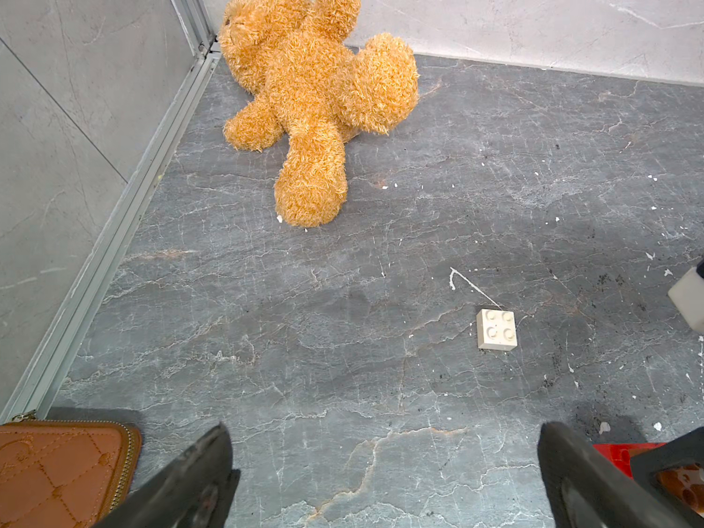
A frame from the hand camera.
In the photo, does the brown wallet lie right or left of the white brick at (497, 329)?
Left
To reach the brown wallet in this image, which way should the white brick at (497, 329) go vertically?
Down
